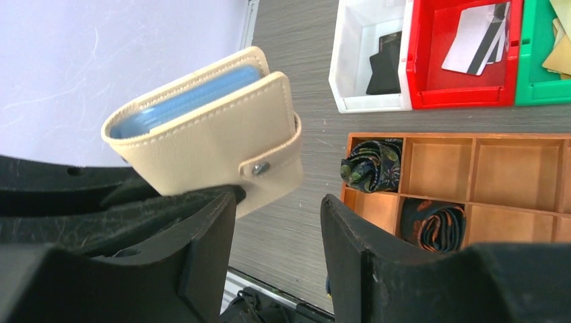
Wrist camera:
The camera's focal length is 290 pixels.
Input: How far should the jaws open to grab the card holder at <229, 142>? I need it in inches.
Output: 2.9 inches
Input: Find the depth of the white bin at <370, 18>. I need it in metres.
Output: 0.503 metres
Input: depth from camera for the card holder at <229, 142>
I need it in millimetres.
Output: 134 millimetres
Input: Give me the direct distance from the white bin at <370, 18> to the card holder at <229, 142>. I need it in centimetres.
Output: 47.8 centimetres
